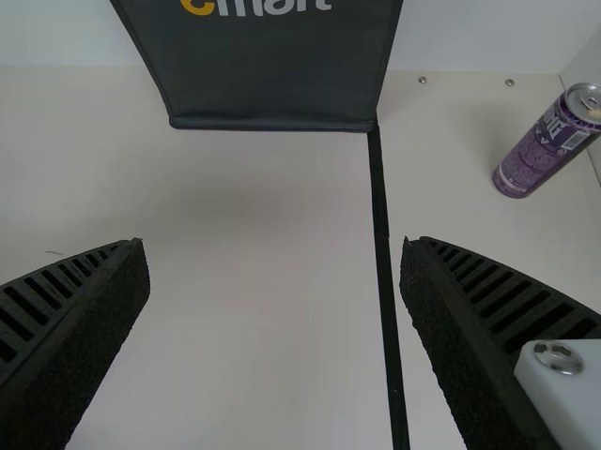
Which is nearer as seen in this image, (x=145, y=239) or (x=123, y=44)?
(x=145, y=239)

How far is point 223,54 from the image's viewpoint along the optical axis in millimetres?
432

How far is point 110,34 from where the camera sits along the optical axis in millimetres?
546

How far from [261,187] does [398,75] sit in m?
0.298

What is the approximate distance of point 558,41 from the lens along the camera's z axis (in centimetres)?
54.8

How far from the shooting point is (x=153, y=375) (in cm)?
40.0

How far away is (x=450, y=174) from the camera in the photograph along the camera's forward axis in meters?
0.513

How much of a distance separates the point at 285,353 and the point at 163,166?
303 millimetres

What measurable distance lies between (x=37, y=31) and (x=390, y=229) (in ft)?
1.936

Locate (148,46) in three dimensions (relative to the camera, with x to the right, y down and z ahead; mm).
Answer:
(-177, -207, 425)

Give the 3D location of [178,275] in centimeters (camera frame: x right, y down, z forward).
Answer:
(-14.9, 6.2, 44.9)

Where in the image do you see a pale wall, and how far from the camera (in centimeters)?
(587, 75), 54.6 centimeters

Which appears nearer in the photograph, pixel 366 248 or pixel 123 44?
pixel 366 248

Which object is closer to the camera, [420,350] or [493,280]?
[493,280]

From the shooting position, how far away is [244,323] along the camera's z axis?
1.394 ft

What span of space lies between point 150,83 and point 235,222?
0.286 meters

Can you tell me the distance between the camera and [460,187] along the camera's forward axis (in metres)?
0.504

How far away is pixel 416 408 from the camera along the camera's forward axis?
0.390m
